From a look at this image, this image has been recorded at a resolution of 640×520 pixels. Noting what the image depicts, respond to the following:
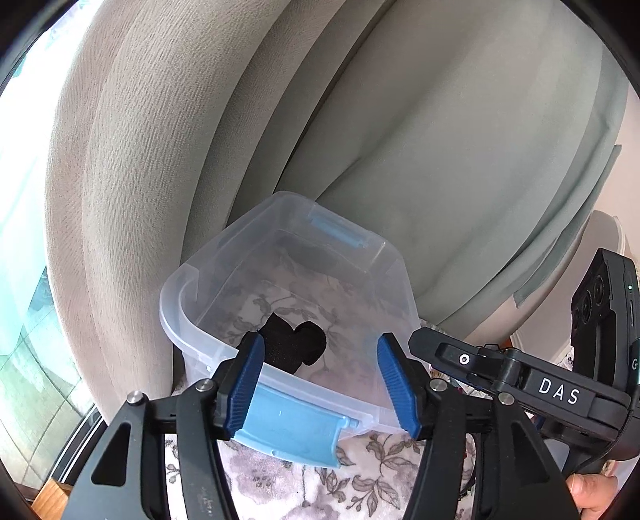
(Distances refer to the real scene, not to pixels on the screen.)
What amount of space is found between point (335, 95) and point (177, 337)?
0.355m

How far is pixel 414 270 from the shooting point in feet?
1.487

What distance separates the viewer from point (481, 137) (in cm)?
27.1

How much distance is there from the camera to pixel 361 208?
38.6cm

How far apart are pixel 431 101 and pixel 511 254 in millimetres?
305

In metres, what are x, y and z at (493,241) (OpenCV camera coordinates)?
(0.307, -0.060, 0.351)

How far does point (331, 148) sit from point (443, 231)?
238mm

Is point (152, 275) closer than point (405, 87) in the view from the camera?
Yes

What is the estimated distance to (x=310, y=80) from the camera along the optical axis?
25.7cm

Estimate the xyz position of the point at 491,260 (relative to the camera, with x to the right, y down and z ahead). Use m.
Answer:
(0.316, -0.028, 0.372)

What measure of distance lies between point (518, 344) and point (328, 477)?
52.9cm

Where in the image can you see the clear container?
(371, 256)

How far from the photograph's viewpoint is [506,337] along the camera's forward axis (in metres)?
0.506

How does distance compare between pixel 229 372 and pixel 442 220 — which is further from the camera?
pixel 442 220

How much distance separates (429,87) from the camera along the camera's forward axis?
0.794ft

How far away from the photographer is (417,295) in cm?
46.7

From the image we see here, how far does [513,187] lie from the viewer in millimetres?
300

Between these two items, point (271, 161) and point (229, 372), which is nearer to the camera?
point (229, 372)
